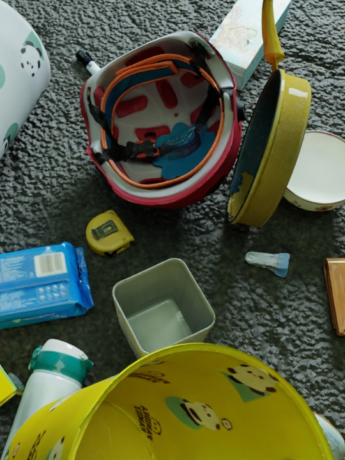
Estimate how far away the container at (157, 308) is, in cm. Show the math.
Opposite edges: (121, 329), (202, 292)
Actual span ≈ 10.4 cm
Span in the image = √((202 − 121)² + (329 − 292)²) = 89 px
Focal length ≈ 590 px
Distance = focal length × actual span ÷ span in the image = 590 × 10.4 ÷ 89 = 68.9 cm
